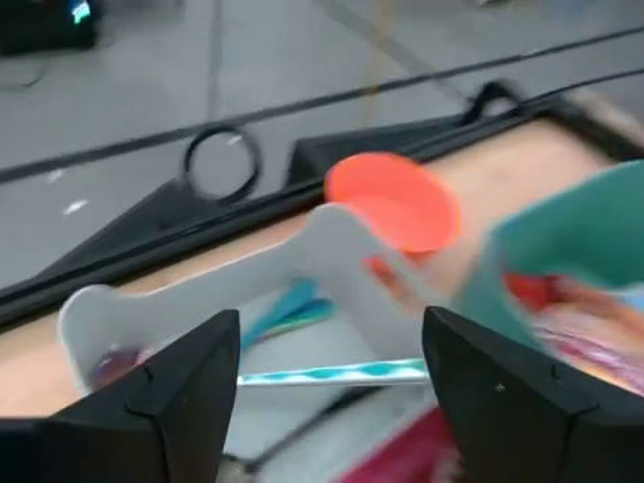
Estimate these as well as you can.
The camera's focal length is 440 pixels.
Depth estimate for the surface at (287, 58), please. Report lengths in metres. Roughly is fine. 2.4m
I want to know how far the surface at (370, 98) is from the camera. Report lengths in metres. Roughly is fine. 2.3m
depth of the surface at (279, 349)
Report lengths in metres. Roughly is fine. 0.3m
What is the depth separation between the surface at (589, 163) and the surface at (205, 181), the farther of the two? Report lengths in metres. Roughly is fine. 1.0m
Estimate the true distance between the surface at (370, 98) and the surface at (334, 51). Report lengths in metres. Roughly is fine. 0.5m
